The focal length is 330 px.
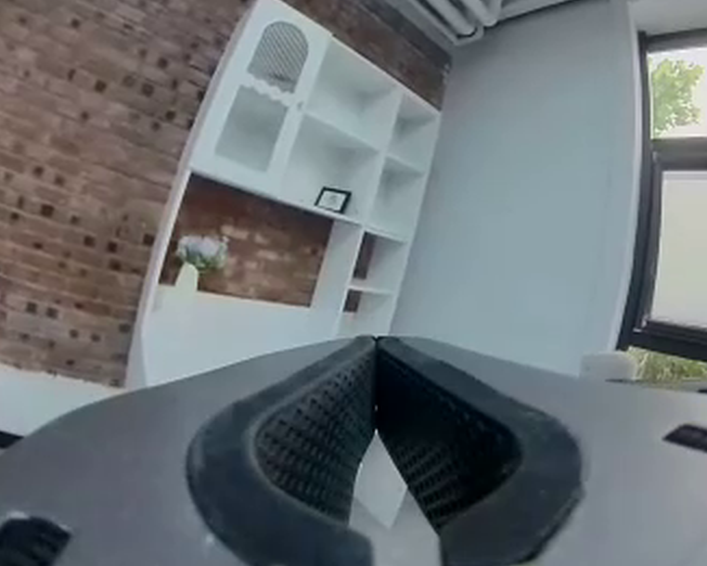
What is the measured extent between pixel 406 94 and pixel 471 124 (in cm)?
57.0

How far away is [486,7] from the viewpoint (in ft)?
3.898

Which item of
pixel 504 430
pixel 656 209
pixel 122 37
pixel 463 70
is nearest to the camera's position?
pixel 504 430

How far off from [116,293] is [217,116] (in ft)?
2.493

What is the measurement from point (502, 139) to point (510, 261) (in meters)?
0.633

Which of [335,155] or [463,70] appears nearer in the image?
[335,155]

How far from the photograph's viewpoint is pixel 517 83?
138.4cm

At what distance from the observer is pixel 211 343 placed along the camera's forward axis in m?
1.028

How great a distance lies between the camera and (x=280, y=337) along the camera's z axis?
1269 mm

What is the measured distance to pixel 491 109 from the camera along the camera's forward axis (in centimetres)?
150.8

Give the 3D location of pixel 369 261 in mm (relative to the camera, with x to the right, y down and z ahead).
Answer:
(81, -105, 1653)

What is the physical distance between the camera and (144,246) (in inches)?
43.68

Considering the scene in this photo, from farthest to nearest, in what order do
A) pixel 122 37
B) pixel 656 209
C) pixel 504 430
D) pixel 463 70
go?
pixel 463 70 > pixel 656 209 > pixel 122 37 > pixel 504 430

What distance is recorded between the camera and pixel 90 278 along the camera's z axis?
103.0 centimetres

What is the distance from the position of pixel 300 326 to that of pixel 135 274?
674 millimetres

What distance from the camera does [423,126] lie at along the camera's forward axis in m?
1.445

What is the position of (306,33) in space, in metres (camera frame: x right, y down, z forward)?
(-0.176, -0.837, 0.893)

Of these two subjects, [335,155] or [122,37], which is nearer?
[122,37]

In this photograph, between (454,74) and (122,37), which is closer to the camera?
(122,37)

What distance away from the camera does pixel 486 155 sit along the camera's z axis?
153.0 cm

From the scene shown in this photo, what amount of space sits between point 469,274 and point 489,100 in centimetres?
97.1

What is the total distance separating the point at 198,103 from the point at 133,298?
774 mm

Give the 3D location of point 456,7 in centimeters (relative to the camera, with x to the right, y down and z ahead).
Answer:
(55.4, -142.1, 125.9)
